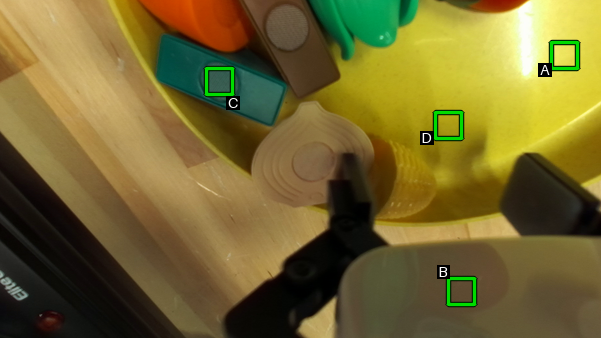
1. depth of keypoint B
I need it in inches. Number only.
2.6
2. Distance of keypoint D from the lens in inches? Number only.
6.5
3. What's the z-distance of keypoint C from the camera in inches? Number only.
5.2
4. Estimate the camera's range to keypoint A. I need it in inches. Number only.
5.7
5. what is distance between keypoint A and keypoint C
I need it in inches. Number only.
5.8
